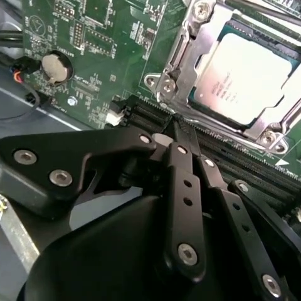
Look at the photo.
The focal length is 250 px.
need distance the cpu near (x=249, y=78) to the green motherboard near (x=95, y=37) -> 9.8 cm.
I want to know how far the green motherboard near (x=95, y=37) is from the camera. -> 15.8 cm.
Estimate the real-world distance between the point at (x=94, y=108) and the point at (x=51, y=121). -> 3.7 cm.
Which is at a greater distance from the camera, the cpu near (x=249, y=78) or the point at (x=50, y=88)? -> The point at (x=50, y=88).
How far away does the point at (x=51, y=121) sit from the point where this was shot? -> 20.2 cm.
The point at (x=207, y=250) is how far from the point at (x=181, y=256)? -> 2.0 cm.
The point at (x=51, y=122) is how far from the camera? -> 20.1 cm.
